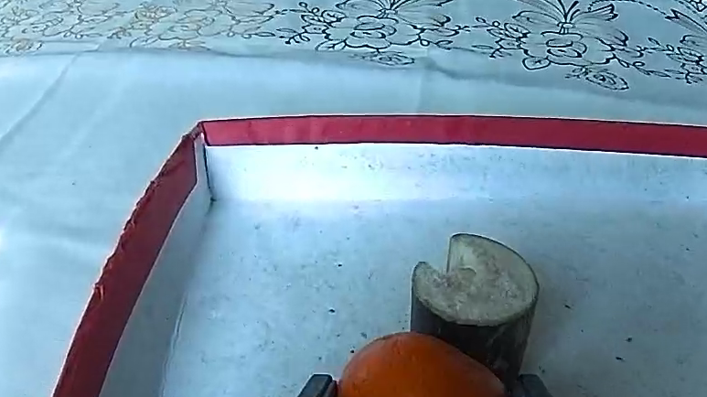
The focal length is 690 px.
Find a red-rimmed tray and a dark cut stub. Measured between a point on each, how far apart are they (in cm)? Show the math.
Red-rimmed tray: at (116, 276), depth ≈ 17.7 cm
Dark cut stub: at (476, 305), depth ≈ 17.3 cm
Difference across the image ≈ 9.9 cm
Depth difference = 17.7 - 17.3 = 0.4 cm
Total distance = √(difference across the image² + depth difference²) = √(9.9² + 0.4²) = 9.9 cm
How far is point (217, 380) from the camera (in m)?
0.188
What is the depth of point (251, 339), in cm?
20.2
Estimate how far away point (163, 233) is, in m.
0.208
